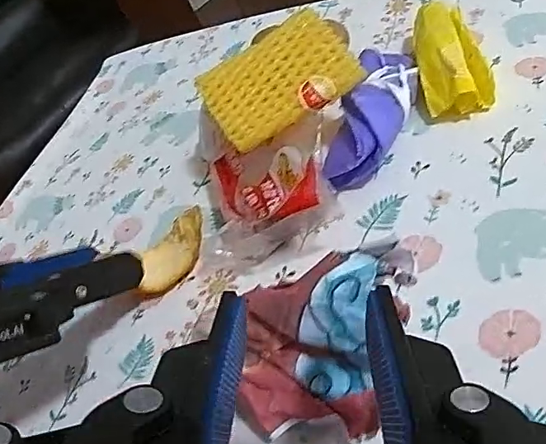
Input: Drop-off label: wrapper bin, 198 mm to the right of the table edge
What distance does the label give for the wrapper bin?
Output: 198 mm
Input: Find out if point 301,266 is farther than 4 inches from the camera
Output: Yes
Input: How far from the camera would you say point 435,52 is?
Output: I'd estimate 10.5 inches.
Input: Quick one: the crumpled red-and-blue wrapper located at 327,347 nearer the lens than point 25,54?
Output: Yes
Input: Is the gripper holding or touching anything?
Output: The black fingers are on either side of a crumpled red-and-blue wrapper, but it isn't clear whether they are touching it.
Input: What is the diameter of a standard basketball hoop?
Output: 18 inches (about 46 cm)
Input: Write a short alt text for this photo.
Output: A robot gripper reaches over a patterned tablecloth scattered with crumpled wrappers and other small items.
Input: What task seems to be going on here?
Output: Picking up litter from a table
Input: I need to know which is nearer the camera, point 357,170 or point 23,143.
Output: It looks like point 357,170 is nearer.
